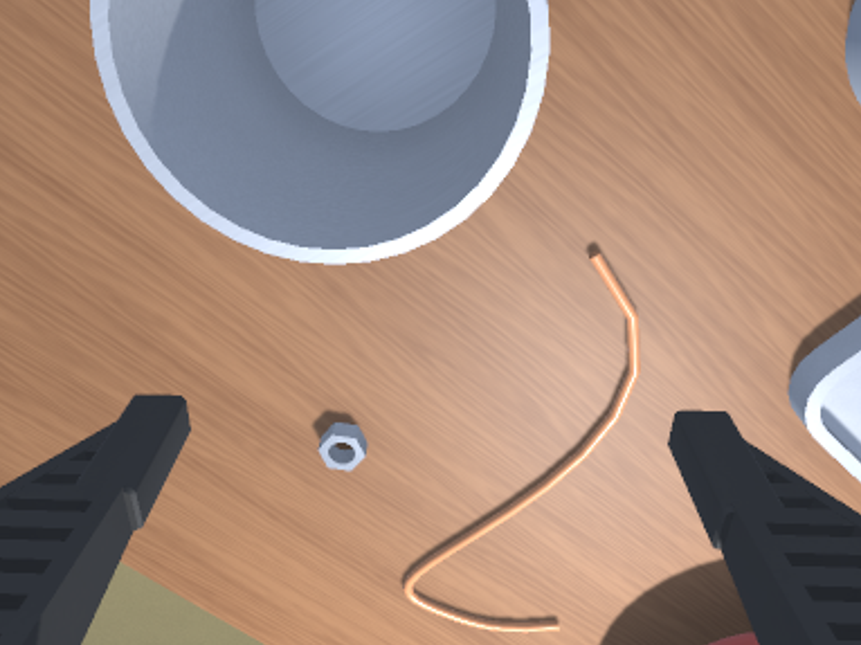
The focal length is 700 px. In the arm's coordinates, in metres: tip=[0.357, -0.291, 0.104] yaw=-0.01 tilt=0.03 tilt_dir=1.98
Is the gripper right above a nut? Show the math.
Nut: at (338, 455)
Where the gripper would land: (438, 185)
Offset right in the picture ≈ -0.037 m
Offset up in the picture ≈ -0.110 m
Picture right, in the arm's axes = (cos(yaw), sin(yaw)) = (cos(-0.01), sin(-0.01)) = (1.000, -0.010)
Picture up, in the arm's axes = (-sin(yaw), cos(yaw)) = (0.010, 1.000)
Move = offset right × picture right + offset up × picture up = -0.037 × (1.000, -0.010) + (-0.110) × (0.010, 1.000) = (-0.038, -0.110) m
Goal = tip + move = (0.357, -0.291) + (-0.038, -0.110) = (0.319, -0.401) m
Length of the move = √((-0.038)² + (-0.110)²) = 0.116 m
Lined up (within 0.02 m)? 0.116 ≥ 0.02, so no
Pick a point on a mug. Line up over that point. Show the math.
Mug: at (336, 10)
Where the gripper would land: (438, 185)
Offset right in the picture ≈ -0.032 m
Offset up in the picture ≈ 0.053 m
Picture right, in the arm's axes = (cos(yaw), sin(yaw)) = (cos(-0.01), sin(-0.01)) = (1.000, -0.010)
Picture up, in the arm's axes = (-sin(yaw), cos(yaw)) = (0.010, 1.000)
Move = offset right × picture right + offset up × picture up = -0.032 × (1.000, -0.010) + 0.053 × (0.010, 1.000) = (-0.031, 0.053) m
Goal = tip + move = (0.357, -0.291) + (-0.031, 0.053) = (0.326, -0.238) m
Length of the move = √((-0.031)² + 0.053²) = 0.061 m
Lined up before the move (within 0.02 m)? 0.061 ≥ 0.02, so no
